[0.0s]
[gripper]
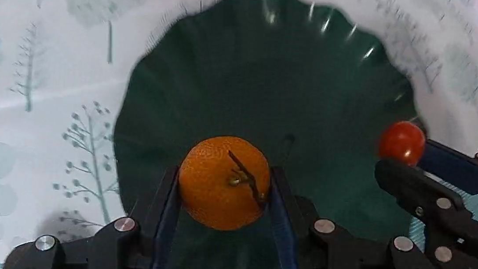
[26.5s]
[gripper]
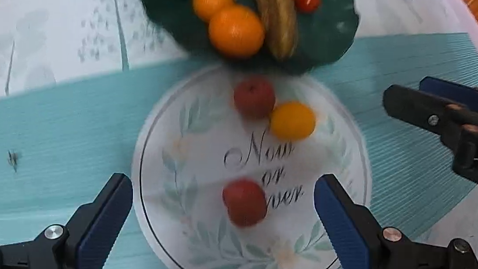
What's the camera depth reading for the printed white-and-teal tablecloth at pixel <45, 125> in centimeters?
19.9 cm
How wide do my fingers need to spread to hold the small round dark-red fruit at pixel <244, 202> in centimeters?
2.7 cm
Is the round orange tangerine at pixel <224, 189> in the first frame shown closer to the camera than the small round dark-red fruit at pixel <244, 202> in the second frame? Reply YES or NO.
YES
